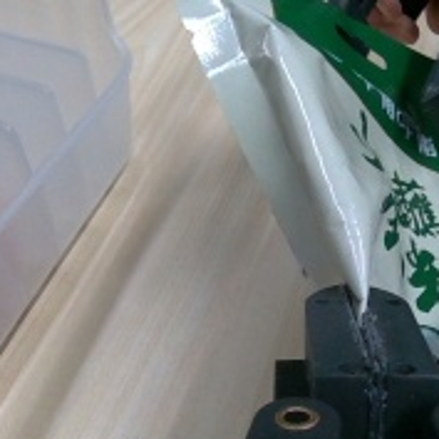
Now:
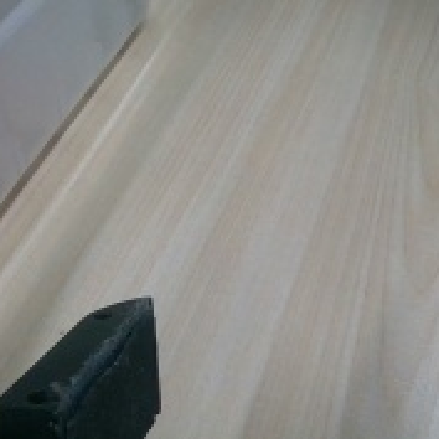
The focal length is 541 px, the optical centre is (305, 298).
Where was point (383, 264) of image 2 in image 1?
hidden
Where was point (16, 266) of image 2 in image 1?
[21, 387]
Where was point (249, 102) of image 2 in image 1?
[219, 228]
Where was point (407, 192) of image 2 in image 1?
hidden
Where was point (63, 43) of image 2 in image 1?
[61, 199]
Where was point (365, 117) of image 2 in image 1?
hidden
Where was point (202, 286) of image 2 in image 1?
[180, 395]
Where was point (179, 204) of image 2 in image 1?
[160, 323]
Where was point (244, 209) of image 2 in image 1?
[215, 324]
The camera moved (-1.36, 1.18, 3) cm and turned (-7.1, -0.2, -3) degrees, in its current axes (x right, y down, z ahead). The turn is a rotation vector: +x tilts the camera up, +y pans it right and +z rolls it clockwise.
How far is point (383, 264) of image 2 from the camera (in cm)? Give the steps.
In image 1: hidden, so can't triangulate
Depth by eye ≈ 17.3 cm
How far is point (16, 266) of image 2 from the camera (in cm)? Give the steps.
In image 1: (21, 387)
Lens distortion: small
Without the rotation = (21, 387) rotated by (7.1, 0.2, 3) degrees = (24, 304)
Parallax in y = 304 - 266 = 38 px
Pixels from centre = 304 - 298 = 6 px
Depth = (focal length · move down - pixels from centre · move ahead) / parallax = (541 · 1.18 - 6 · 3) / 38 = (638.38 - 18) / 38 = 620.38 / 38 = 16.3 cm
